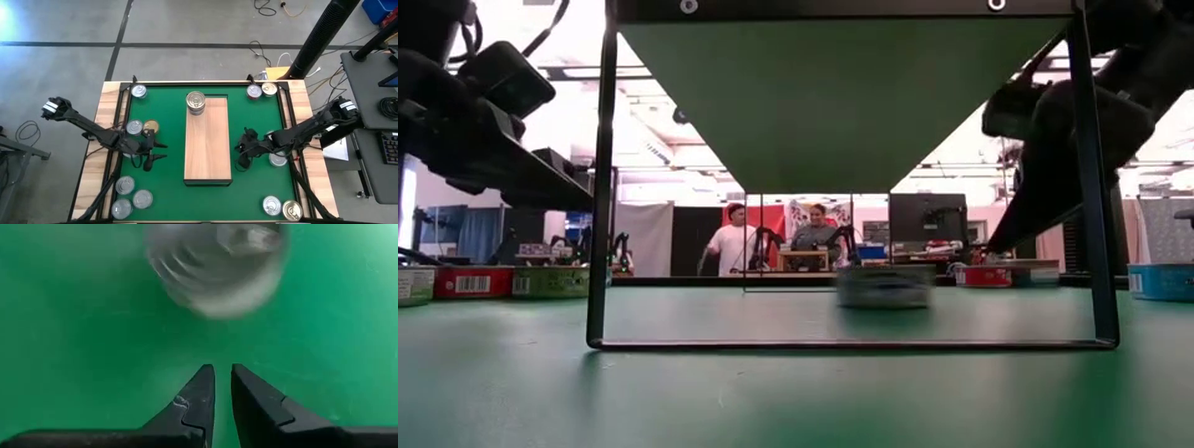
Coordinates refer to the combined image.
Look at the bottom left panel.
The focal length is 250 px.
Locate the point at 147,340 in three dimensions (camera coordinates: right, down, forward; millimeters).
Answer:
(-35, 3, 173)

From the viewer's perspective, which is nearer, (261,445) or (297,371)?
(261,445)

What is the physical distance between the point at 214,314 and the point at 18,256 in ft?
0.588

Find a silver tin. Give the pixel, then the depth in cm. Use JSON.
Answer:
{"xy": [216, 253], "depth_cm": 15.3}

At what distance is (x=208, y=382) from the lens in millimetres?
84

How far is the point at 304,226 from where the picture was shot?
0.186m

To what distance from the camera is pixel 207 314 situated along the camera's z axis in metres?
0.172

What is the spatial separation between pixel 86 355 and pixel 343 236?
0.201 metres

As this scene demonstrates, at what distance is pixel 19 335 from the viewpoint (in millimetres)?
189

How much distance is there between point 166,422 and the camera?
6.1 centimetres

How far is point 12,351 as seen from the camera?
185 millimetres

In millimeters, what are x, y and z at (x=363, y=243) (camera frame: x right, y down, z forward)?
(116, -66, 174)

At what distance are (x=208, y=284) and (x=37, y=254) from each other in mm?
161

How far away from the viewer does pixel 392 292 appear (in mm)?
160

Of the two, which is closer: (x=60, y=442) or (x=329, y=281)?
(x=60, y=442)

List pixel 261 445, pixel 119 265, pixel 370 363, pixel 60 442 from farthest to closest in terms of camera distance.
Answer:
pixel 119 265 > pixel 370 363 > pixel 261 445 > pixel 60 442

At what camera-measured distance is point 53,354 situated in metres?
0.180

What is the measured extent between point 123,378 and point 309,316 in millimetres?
129
